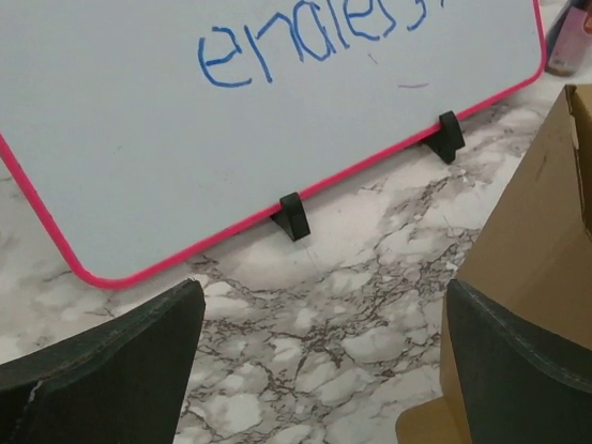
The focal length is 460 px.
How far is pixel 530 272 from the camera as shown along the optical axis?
18.3cm

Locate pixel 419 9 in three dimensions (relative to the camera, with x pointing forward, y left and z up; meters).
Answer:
(0.342, -0.093, 0.160)

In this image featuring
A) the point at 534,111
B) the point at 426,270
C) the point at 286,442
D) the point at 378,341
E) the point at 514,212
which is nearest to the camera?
the point at 514,212

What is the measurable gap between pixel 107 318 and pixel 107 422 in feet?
0.739

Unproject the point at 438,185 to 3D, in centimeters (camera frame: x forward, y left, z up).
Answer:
(36.7, -11.6, 2.9)

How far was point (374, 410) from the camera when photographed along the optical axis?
26.7 centimetres

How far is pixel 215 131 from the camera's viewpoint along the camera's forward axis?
0.296 m

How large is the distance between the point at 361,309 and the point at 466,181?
0.148 meters

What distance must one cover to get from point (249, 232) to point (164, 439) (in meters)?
0.224

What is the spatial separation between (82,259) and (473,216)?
27.0 cm

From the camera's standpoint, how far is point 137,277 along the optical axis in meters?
0.291

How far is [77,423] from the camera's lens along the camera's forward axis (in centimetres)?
8.2

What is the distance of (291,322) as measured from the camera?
0.981ft

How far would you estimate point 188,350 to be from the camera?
13.7 cm

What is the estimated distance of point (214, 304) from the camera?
30.6cm

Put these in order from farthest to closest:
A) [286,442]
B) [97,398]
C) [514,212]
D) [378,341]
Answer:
[378,341], [286,442], [514,212], [97,398]

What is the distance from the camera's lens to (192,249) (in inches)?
11.86

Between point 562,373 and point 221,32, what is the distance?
0.898 ft

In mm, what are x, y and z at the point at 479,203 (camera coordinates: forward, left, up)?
(357, -146, 15)

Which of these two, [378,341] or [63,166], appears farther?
[378,341]

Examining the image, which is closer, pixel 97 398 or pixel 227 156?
pixel 97 398

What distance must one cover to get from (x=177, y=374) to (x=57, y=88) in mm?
198

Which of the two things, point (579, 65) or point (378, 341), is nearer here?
point (378, 341)
